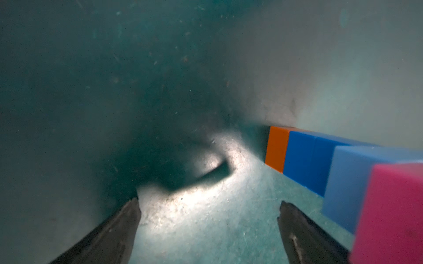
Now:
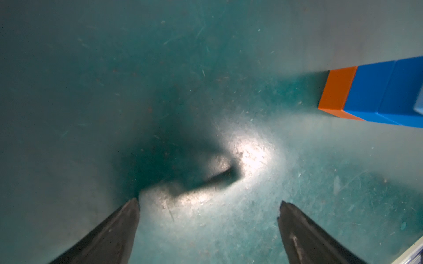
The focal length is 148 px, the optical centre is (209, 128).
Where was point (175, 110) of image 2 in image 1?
[89, 213]
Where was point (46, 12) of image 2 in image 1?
out of view
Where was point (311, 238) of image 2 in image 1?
on the gripper
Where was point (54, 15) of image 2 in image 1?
out of view
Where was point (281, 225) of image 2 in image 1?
on the gripper
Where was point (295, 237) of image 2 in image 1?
on the gripper
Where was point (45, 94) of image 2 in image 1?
out of view
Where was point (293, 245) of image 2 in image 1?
on the gripper
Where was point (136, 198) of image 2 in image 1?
on the gripper
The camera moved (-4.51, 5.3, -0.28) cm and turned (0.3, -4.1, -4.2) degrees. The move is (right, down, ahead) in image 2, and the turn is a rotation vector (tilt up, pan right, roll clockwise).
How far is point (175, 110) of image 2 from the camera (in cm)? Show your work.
In image 1: (89, 213)
Lens distortion: small, but non-square pixels can throw off triangulation
Depth ≈ 9.4 cm
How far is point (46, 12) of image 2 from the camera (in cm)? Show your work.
In image 1: out of view, so can't triangulate
Depth ≈ 7.0 cm
